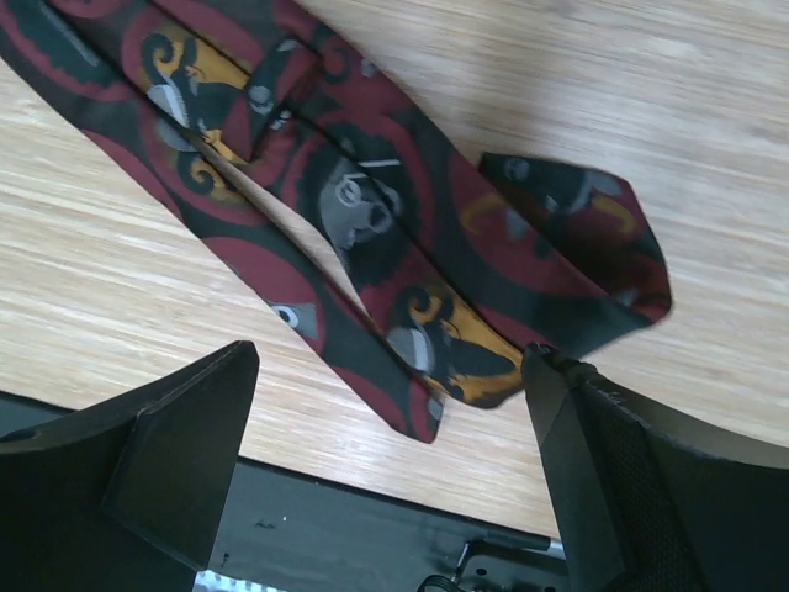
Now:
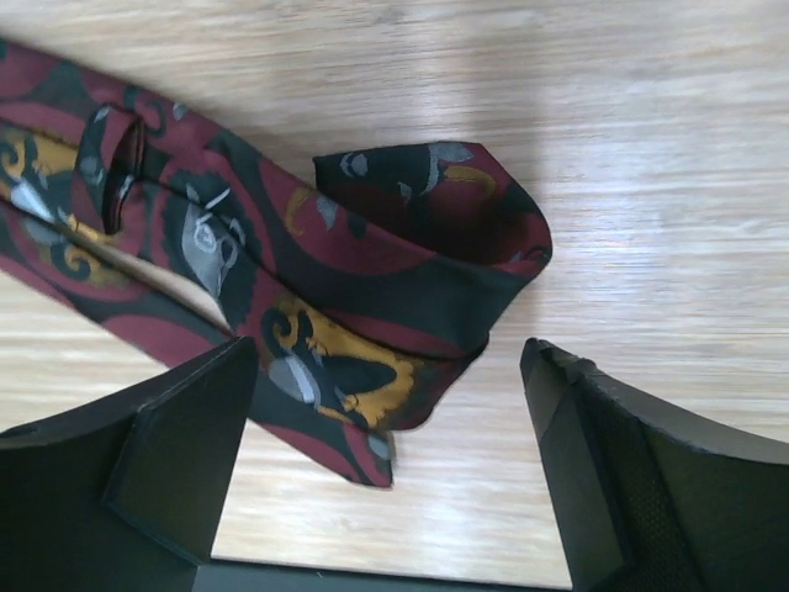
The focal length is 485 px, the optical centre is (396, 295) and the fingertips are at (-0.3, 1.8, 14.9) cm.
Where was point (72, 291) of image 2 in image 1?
[186, 201]
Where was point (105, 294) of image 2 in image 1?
[220, 212]
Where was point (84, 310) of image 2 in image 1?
[189, 221]
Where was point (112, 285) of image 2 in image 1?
[231, 207]
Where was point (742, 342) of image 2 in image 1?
[746, 373]
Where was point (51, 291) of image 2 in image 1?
[162, 195]
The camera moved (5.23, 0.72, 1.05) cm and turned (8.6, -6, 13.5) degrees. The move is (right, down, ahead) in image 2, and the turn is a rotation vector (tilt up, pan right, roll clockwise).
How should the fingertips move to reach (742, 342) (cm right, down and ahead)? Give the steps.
Match in image 1: (746, 373)
Lens distortion: small
Without the rotation = (746, 373) rotated by (-8.6, 6, -13.5) degrees = (859, 358)
Disparity in x = 859 − 742 = 117 px
Pixels from centre = 859 − 396 = 463 px
Depth = (focal length × move right − pixels from centre × move ahead) ÷ disparity = (485 × 5.23 − 463 × 1.05) ÷ 117 = (2536.55 − 486.15) ÷ 117 = 2050.4 ÷ 117 = 17.5 cm
Right of the camera ≈ 12.7 cm
Down from the camera ≈ 1.7 cm
Offset = (right, down, depth) − fingertips = (12.7, 1.7, 17.5) − (-0.3, 1.8, 14.9) = (13.0, -0.1, 2.6) cm
If I closed now, would that point be between the fingertips? no
